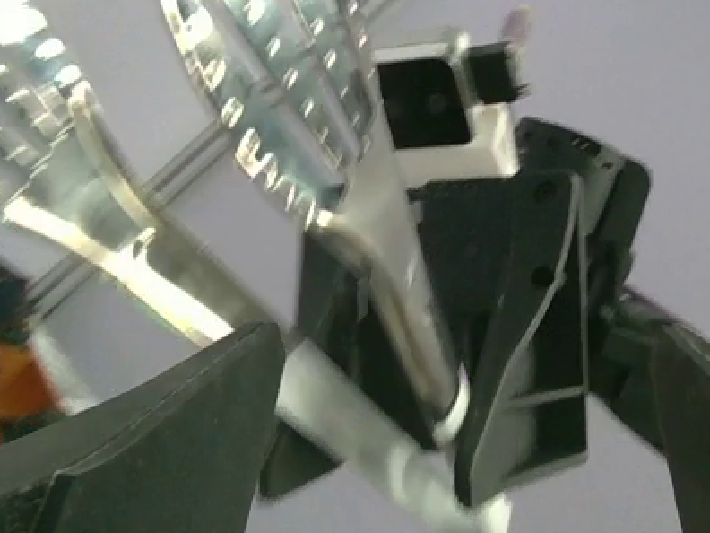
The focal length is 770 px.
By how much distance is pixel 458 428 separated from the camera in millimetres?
214

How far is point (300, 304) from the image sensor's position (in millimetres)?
280

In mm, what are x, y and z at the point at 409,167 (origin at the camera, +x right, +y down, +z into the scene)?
(23, -40, 313)

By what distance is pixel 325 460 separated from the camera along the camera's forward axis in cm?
25.4

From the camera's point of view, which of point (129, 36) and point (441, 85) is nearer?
point (441, 85)

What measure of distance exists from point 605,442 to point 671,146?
13.05 inches

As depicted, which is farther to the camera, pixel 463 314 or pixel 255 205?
pixel 255 205

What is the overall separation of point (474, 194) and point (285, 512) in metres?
0.651

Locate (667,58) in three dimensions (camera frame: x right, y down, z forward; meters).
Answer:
(0.357, -0.238, 0.831)

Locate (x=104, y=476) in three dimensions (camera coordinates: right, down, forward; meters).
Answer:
(-0.025, 0.022, 0.086)

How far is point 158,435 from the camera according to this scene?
9.8 centimetres

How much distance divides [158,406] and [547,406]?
0.183 metres

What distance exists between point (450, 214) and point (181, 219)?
2.342 feet

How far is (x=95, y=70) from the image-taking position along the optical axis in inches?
30.03

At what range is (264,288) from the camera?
3.003 ft

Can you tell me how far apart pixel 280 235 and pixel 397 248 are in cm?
76.5

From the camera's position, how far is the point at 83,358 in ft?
3.124

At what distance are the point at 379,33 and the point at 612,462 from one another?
0.565 meters

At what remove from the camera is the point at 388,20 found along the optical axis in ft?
3.076

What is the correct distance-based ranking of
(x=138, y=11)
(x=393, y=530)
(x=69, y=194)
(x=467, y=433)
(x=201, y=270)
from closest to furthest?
(x=69, y=194) < (x=201, y=270) < (x=467, y=433) < (x=138, y=11) < (x=393, y=530)

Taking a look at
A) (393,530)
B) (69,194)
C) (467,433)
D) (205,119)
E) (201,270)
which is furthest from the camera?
(205,119)

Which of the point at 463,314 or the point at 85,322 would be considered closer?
the point at 463,314

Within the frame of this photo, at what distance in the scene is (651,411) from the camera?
329mm
